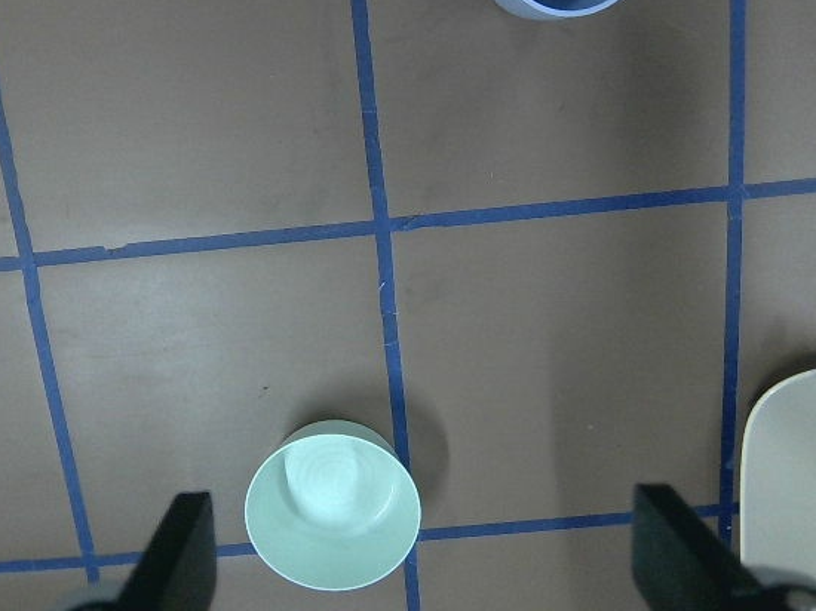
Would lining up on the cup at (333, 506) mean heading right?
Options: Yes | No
No
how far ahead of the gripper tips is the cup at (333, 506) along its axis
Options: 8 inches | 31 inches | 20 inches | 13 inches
13 inches
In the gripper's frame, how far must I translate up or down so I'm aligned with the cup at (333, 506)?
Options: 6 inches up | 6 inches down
6 inches down
